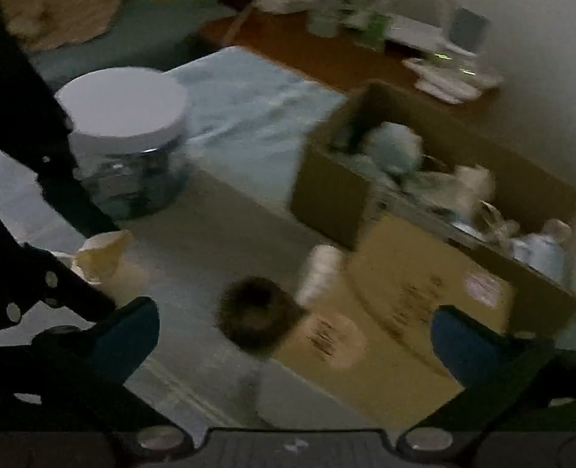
Operator: For this image, is the camera closer to the spot at pixel (546, 37) or not, when compared with the spot at pixel (236, 363)? Reply YES or NO.
Robot: NO
Operator: Please compare the spot at pixel (306, 32) and the spot at pixel (383, 340) and say which is nearer to the camera.
Robot: The spot at pixel (383, 340)
Operator: How far away from the viewer does the spot at pixel (551, 198) sit in cm?
Robot: About 34.7 centimeters
Operator: What's the camera depth reading for the spot at pixel (283, 19) in cm?
Robot: About 80.7 centimeters
Operator: Compute the depth of the spot at pixel (568, 179) in camera coordinates. Give it in cm.
Robot: About 87.6 centimeters
Operator: How far do you reckon the spot at pixel (236, 363) is from the spot at pixel (383, 340) in cm?
Robot: About 8.8 centimeters
